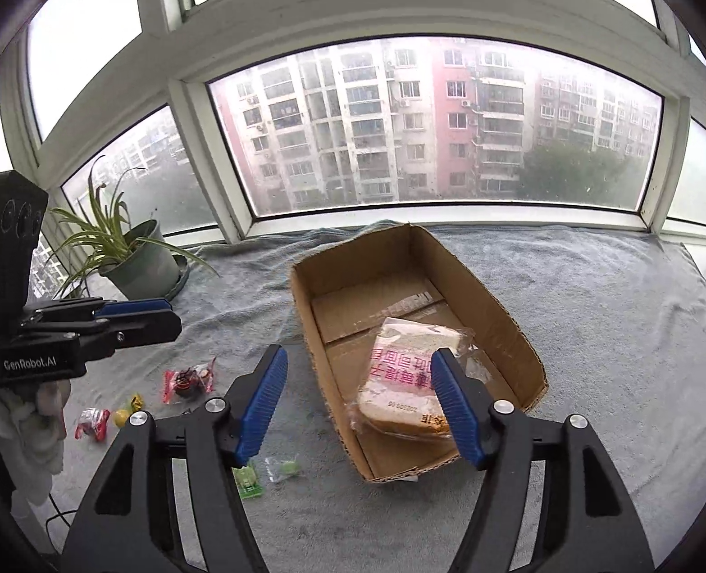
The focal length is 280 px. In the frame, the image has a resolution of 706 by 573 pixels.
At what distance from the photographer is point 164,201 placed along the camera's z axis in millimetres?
490

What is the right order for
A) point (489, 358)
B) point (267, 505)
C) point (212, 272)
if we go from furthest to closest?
point (212, 272)
point (489, 358)
point (267, 505)

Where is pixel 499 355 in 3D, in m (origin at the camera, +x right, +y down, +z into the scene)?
(0.142, 0.068, 0.238)

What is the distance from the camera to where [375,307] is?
32.9 cm

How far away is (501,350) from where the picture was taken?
236mm

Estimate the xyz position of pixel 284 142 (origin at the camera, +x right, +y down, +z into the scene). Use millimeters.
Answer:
(-111, -230, 392)

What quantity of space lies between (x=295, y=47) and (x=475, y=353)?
17.19 inches

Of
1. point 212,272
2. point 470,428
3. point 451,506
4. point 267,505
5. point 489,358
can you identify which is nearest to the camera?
point 470,428

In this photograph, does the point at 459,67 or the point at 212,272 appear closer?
the point at 459,67

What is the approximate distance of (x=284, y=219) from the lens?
487 mm

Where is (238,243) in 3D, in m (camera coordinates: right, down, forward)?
(-0.206, -0.076, 0.468)

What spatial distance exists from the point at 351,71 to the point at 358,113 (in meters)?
0.07

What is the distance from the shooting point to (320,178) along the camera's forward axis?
43.3 cm

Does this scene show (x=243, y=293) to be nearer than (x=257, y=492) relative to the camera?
No

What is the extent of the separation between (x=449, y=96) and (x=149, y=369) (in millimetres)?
583

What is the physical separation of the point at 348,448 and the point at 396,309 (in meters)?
0.18

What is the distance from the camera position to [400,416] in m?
0.20

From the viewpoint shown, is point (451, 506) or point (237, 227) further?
point (237, 227)

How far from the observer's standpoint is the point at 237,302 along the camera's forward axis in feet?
1.25

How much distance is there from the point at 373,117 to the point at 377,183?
11.2 cm

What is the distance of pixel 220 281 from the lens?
1.389ft

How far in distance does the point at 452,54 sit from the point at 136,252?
54.7cm

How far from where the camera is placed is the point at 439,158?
0.38 metres
